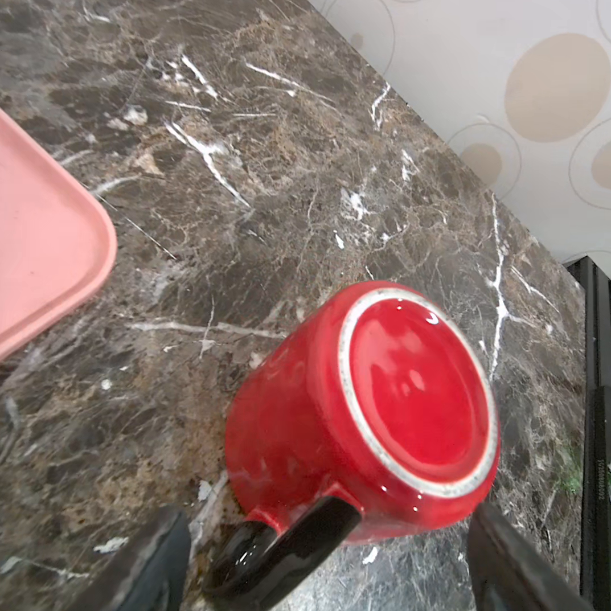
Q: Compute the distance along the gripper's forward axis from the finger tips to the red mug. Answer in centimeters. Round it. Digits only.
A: 2
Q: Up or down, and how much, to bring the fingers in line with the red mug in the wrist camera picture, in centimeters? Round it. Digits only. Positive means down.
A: -1
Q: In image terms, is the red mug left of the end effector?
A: No.
